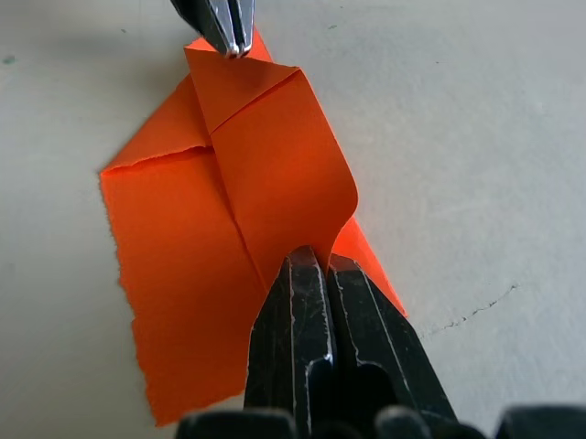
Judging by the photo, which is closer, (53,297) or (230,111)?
(53,297)

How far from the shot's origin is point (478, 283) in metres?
0.113

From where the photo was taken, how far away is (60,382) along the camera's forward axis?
0.085 metres

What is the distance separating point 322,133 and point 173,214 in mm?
54

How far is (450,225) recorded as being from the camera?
0.122 metres

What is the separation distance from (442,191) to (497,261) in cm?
2.9

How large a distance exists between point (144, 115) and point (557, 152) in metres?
0.164

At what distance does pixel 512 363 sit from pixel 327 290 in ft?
0.222

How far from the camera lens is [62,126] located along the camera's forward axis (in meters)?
0.120

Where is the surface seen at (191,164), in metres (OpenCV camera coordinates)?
(-0.035, -0.018, 0.123)

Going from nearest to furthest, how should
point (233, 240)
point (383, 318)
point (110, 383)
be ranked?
point (383, 318), point (110, 383), point (233, 240)

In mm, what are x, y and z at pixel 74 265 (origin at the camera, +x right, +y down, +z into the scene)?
(-62, 14, 101)

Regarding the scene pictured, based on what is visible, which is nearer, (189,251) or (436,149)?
(189,251)

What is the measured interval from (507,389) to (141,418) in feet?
0.317

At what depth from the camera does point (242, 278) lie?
0.107 m

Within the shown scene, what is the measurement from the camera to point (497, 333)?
0.106m

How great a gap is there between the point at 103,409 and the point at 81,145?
0.268 feet

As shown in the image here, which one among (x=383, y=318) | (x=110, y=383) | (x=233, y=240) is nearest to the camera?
(x=383, y=318)

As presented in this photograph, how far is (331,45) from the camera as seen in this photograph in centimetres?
15.6

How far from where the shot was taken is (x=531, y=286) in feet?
0.376

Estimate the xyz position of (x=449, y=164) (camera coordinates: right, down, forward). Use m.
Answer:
(0.059, -0.020, 0.134)

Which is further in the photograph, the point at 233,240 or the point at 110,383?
the point at 233,240

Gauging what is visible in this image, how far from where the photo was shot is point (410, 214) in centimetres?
12.1
